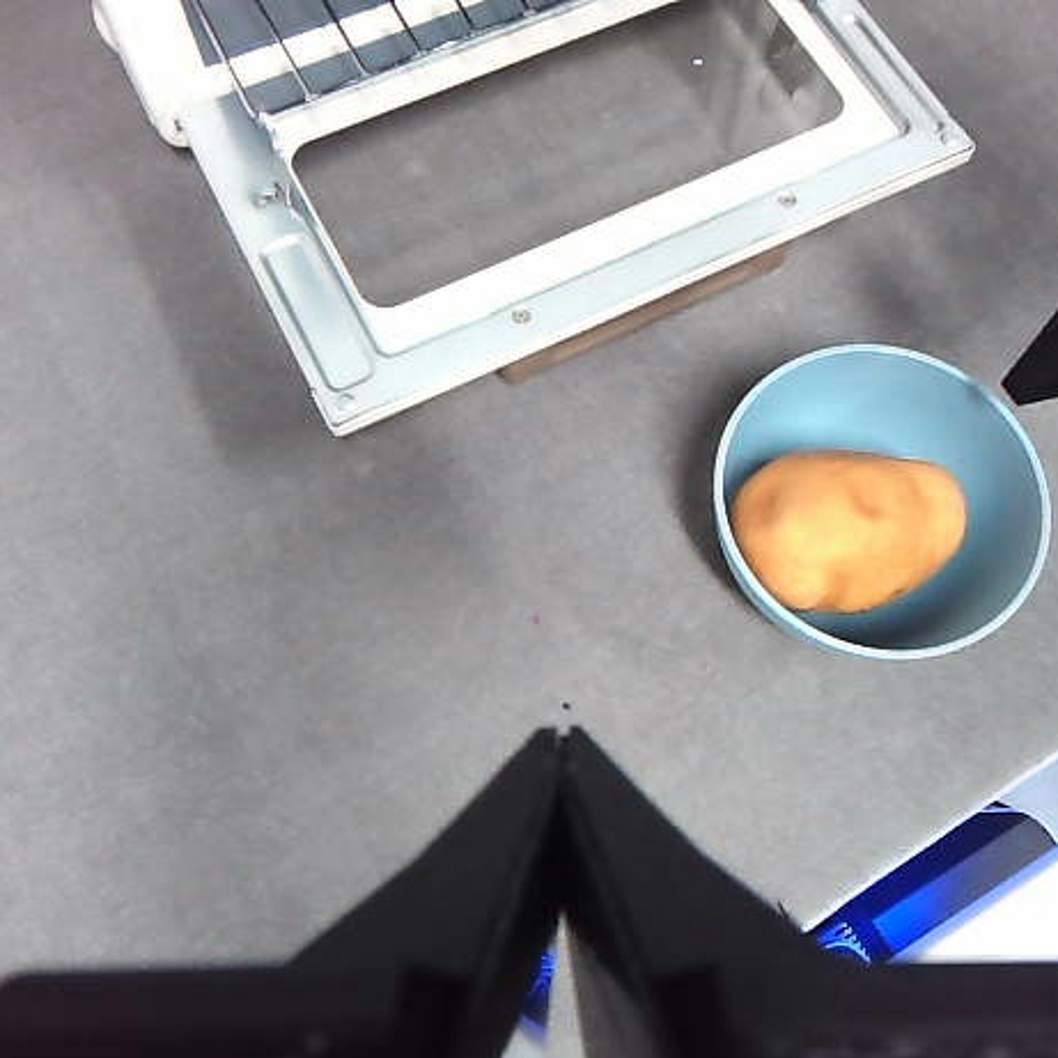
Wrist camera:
Could you tell me whether the blue bowl at column 880, row 400 would fit into a gap 200 mm wide?
Options: No | Yes
=> Yes
What width must the gripper clear to close on the potato at column 841, row 529?
Options: 34 mm | 21 mm | 57 mm
=> 57 mm
Judging from the image, how far is the blue bowl at column 880, row 400 from the potato at column 841, row 529?
Options: 357 mm | 76 mm | 165 mm | 35 mm
=> 76 mm
What is the longest dimension of the potato at column 841, row 529?
Options: 181 mm | 83 mm
=> 83 mm
How far off is the potato at column 841, row 529 from whoever took this picture?
Options: 977 mm | 219 mm | 593 mm | 360 mm
=> 360 mm
What is the depth value of the blue bowl at column 880, row 400?
Options: 409 mm | 49 mm | 202 mm | 100 mm
=> 409 mm
